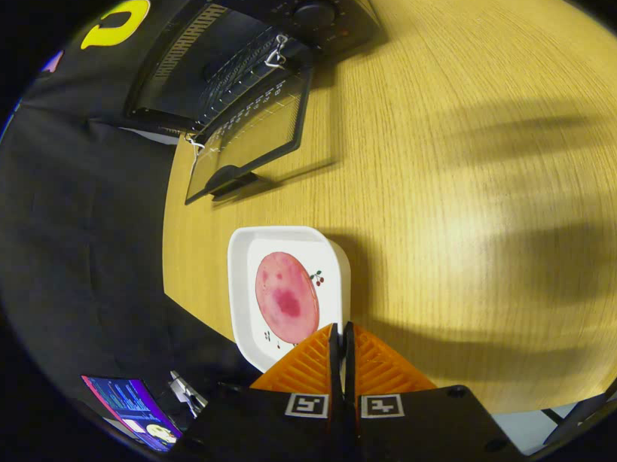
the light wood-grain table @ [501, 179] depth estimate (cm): 10.3
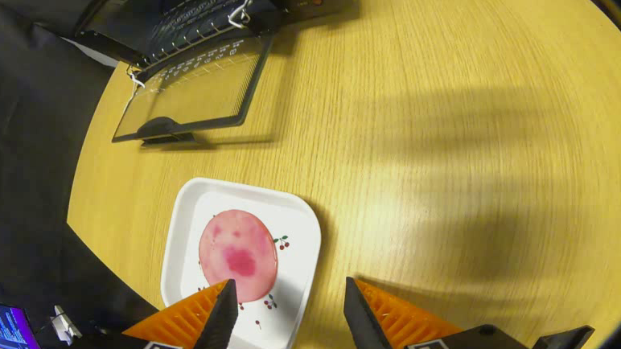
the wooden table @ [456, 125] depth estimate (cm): 14.8
